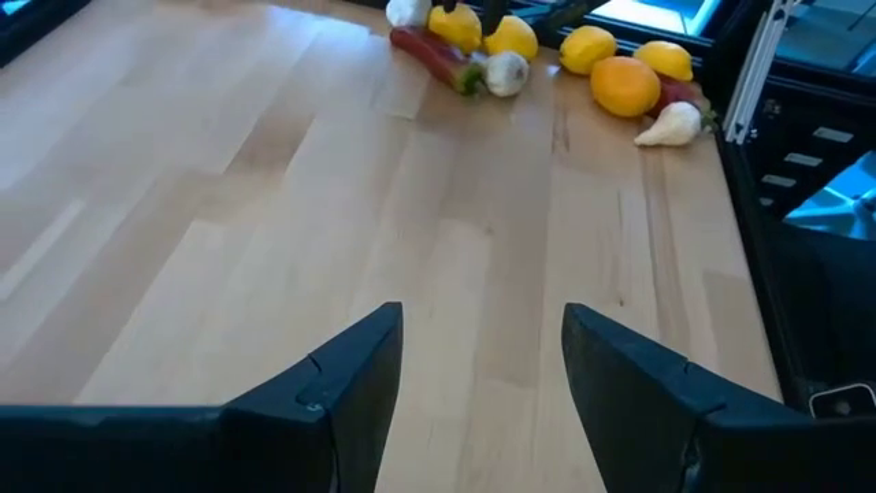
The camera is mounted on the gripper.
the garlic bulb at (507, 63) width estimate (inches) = 1.7
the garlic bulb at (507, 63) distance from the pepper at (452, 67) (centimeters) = 5.7
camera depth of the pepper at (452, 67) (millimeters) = 461
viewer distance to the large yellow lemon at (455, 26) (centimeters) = 48.7
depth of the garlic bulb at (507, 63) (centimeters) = 45.1
